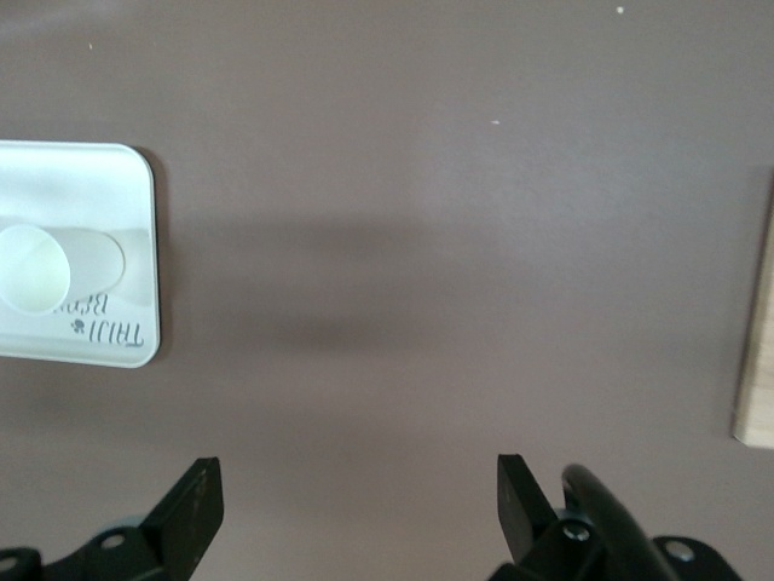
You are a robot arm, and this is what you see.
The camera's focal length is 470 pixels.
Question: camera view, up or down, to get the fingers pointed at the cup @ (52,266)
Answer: up

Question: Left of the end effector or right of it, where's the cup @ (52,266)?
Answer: left

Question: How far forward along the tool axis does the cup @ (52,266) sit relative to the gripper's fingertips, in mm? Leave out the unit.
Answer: 272

